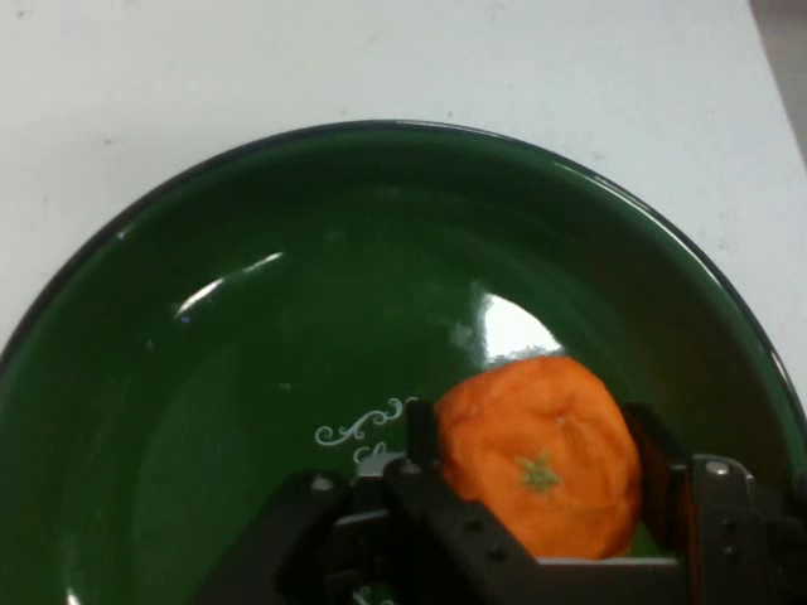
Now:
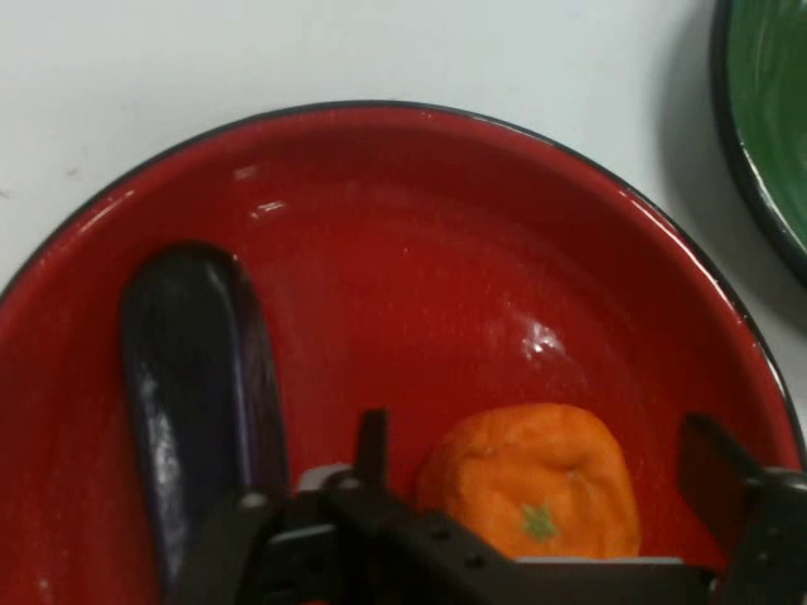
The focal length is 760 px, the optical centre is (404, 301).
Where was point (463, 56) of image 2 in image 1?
out of view
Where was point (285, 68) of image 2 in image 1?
out of view
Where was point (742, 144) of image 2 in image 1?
out of view
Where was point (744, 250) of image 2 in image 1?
out of view
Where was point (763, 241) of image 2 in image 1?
out of view
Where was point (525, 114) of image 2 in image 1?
out of view
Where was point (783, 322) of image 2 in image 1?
out of view
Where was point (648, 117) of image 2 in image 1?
out of view
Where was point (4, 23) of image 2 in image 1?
out of view
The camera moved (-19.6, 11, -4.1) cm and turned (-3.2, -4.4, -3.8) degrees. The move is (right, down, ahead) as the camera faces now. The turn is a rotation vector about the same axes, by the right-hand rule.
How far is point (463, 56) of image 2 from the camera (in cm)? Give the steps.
Match in image 1: out of view, so can't triangulate
Depth ≈ 26.7 cm
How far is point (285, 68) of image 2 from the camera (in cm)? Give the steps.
Match in image 1: out of view, so can't triangulate
Depth ≈ 26.5 cm
